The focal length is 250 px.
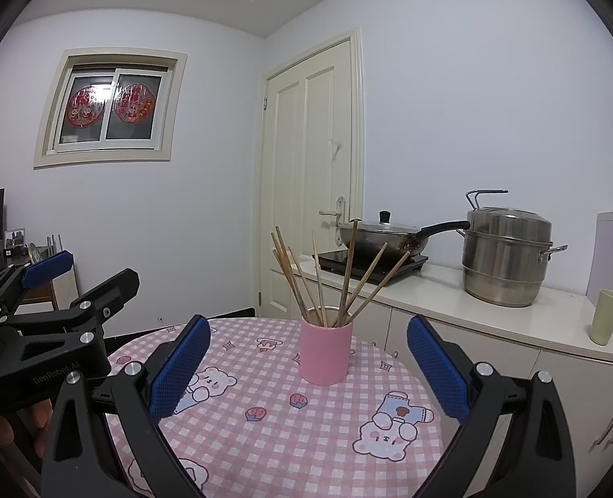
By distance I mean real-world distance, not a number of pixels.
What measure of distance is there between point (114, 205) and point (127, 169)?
24.4 centimetres

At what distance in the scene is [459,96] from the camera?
0.72 metres

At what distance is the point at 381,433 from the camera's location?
24.1 cm

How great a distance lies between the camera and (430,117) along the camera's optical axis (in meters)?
0.84

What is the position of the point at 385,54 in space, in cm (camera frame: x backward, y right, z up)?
(-92.2, 39.5, 97.7)

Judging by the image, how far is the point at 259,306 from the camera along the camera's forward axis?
6.438 ft

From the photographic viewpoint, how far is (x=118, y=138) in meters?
1.18

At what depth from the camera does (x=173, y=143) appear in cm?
139.1

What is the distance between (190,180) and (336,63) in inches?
47.50

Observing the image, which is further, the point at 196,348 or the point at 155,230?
the point at 155,230

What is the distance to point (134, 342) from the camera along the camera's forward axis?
39.5 cm

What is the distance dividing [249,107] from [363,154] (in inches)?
44.57

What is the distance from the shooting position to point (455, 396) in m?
0.06

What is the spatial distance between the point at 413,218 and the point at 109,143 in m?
1.85

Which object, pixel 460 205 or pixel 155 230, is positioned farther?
pixel 155 230

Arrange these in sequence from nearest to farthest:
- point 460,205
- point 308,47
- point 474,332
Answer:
point 474,332 → point 460,205 → point 308,47

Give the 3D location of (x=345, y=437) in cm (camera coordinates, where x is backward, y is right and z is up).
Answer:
(-24.0, 4.8, -23.5)

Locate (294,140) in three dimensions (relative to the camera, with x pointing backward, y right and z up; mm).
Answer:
(-1479, -79, 692)

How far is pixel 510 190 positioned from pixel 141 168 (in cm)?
193.7

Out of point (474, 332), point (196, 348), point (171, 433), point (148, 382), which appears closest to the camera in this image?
point (148, 382)

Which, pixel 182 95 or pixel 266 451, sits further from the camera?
pixel 182 95

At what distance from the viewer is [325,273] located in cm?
76.6

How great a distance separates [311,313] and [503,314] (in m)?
0.45
